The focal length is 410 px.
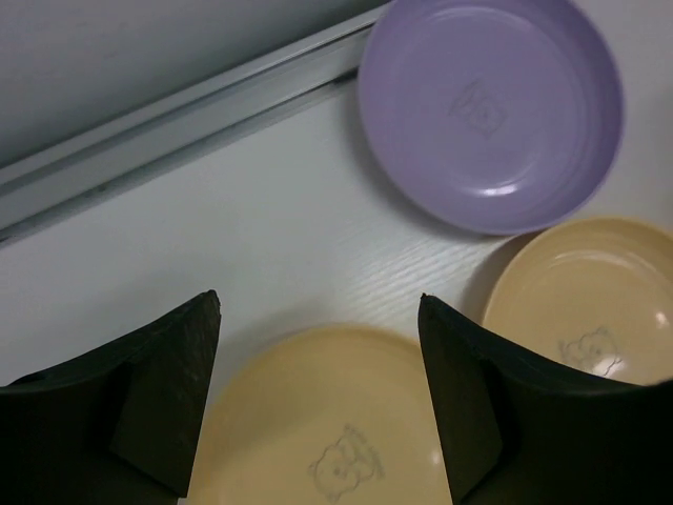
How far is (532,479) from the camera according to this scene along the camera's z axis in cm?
6.8

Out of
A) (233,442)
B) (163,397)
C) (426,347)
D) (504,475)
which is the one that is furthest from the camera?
(233,442)

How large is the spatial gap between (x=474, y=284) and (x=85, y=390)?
0.889ft

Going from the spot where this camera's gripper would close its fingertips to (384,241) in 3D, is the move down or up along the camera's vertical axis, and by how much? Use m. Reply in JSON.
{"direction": "up", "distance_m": 0.027}

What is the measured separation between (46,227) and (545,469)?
0.314 meters

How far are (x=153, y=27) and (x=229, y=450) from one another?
26.7 cm

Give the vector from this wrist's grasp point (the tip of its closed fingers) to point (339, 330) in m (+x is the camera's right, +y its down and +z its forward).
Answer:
(0.006, 0.032, 0.117)

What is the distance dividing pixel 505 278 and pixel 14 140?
0.347 m

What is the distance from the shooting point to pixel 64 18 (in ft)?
0.717

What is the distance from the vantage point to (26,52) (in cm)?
22.4

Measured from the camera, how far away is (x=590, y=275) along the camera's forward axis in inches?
12.08

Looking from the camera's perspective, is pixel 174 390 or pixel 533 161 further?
pixel 533 161

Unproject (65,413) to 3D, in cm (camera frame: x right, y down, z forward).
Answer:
(-4.2, 2.5, 6.3)

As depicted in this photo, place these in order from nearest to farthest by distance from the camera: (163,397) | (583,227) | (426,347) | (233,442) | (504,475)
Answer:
(504,475) < (163,397) < (426,347) < (233,442) < (583,227)

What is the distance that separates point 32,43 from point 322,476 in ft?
1.011

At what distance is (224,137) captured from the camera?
0.292 metres

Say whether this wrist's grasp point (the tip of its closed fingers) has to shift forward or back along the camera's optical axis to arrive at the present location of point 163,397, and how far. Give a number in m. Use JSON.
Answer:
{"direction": "back", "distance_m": 0.052}

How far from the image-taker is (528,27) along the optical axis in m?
0.311

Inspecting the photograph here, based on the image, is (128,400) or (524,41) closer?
(128,400)

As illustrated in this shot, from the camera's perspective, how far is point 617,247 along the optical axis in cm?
31.1

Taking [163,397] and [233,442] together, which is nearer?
[163,397]

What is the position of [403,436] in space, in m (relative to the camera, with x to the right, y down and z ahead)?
(0.043, 0.125, 0.281)

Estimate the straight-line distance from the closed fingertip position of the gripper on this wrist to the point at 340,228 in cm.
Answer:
14.9

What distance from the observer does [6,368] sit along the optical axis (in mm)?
262

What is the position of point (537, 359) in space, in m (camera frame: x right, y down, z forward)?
(0.042, 0.022, 0.086)

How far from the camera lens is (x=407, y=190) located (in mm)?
283

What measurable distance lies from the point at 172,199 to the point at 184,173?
0.79 inches
